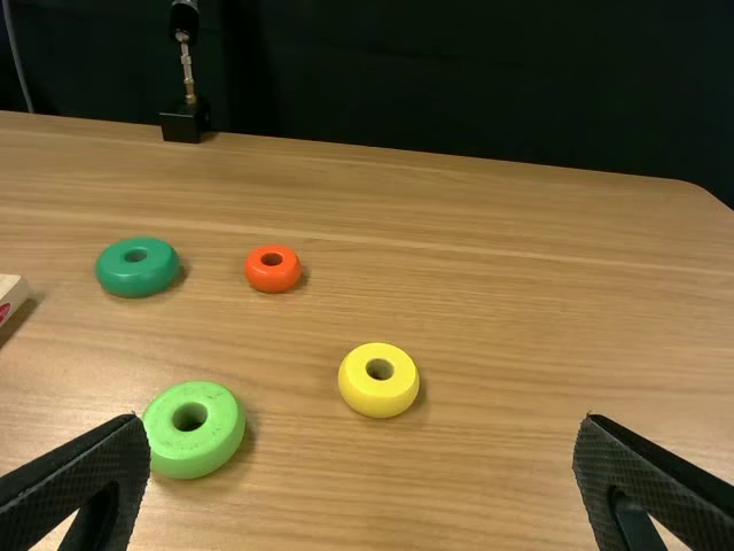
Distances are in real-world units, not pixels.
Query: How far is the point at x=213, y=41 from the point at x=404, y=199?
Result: Somewhere around 39.2cm.
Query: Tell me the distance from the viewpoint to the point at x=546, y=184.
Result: Looks like 55.4cm.
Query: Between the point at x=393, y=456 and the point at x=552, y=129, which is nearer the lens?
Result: The point at x=393, y=456 is the nearer one.
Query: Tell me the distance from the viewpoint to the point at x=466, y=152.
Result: I'd estimate 69.1cm.
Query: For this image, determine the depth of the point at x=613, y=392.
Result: I'd estimate 29.6cm.
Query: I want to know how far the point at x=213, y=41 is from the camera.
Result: It's 63.5cm away.
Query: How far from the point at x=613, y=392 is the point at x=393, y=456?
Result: They're about 16.1cm apart.
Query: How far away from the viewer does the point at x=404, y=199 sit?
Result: Close to 48.6cm.
